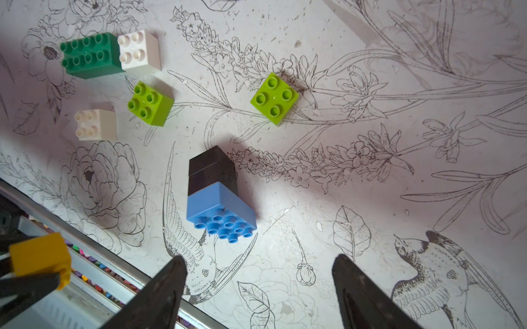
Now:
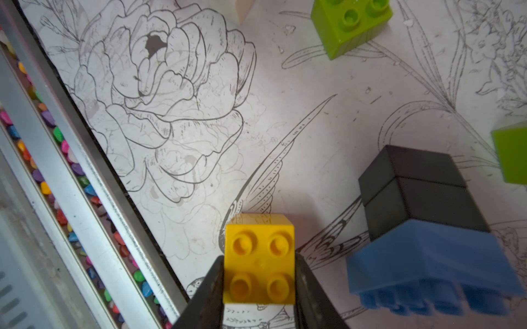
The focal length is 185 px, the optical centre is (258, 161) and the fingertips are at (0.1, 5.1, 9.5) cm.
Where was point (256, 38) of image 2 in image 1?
[127, 140]
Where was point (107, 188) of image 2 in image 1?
[109, 260]
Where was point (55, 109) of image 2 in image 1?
[68, 236]
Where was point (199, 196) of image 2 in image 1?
[147, 235]
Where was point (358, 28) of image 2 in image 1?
[152, 113]
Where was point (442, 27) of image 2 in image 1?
[200, 72]
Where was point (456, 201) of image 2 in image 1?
[212, 173]
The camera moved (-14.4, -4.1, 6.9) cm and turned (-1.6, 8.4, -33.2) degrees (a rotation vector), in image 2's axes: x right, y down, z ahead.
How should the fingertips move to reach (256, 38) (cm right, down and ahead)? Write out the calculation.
In image 1: (127, 140)
Lens distortion: small
With the camera's turn undone = (127, 140) rotated by (1.6, -8.4, 33.2) degrees = (122, 47)
Shift in x = 122 - 256 = -134 px
Pixels from centre = 122 - 258 = -136 px
Depth = (focal length · move right - pixels from centre · move ahead) / shift = (185 · (-14.4) - (-136) · 6.9) / (-134) = (-2664 - (-938.4)) / (-134) = -1725.6 / (-134) = 12.9 cm
Right of the camera ≈ -0.1 cm
Down from the camera ≈ -8.0 cm
Offset = (right, down, depth) - fingertips = (-0.1, -8.0, 12.9) - (0.1, 5.1, 9.5) = (-0.2, -13.1, 3.4) cm
Would the fingertips close on that exact spot? no
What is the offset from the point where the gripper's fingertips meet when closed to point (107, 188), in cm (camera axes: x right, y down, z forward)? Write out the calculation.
In image 1: (109, 260)
Lens distortion: small
With the camera's turn undone = (109, 260) rotated by (1.6, -8.4, 33.2) degrees = (25, 149)
Shift in x = 25 - 107 = -82 px
Pixels from centre = 25 - 258 = -233 px
Depth = (focal length · move right - pixels from centre · move ahead) / shift = (185 · (-14.4) - (-233) · 6.9) / (-82) = (-2664 - (-1607.7)) / (-82) = -1056.3 / (-82) = 12.9 cm
Right of the camera = (x - centre x) · depth / focal length = (107 - 258) · 12.9 / 185 = -10.5 cm
Down from the camera = (y - centre y) · depth / focal length = (188 - 161) · 12.9 / 185 = 1.9 cm
Offset = (right, down, depth) - fingertips = (-10.5, 1.9, 12.9) - (0.1, 5.1, 9.5) = (-10.6, -3.2, 3.4) cm
Would the fingertips close on that exact spot? no
